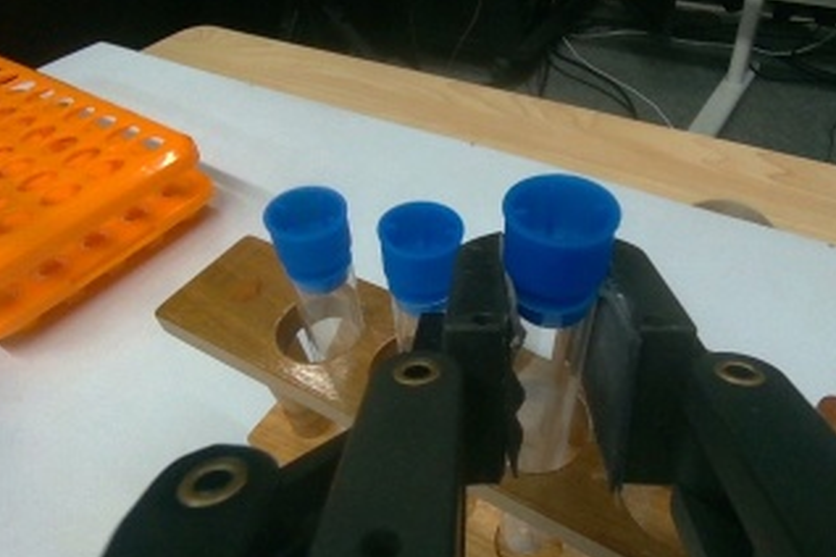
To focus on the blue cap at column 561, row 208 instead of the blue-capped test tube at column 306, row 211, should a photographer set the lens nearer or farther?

Nearer

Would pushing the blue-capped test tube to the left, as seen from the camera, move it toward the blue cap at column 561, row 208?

No

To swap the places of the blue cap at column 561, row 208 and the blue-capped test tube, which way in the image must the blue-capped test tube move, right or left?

Right

